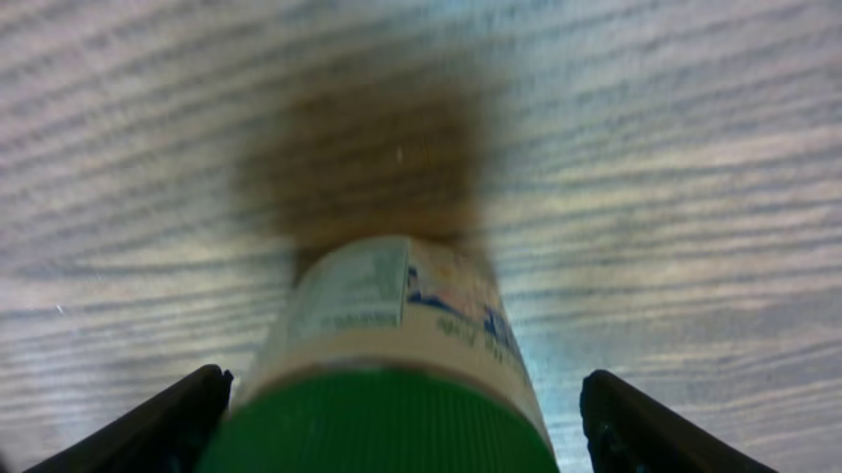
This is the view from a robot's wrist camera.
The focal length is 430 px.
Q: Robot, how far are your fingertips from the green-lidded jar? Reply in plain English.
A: I'd put it at 2.6 centimetres.
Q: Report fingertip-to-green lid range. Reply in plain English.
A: It measures 3.0 centimetres.
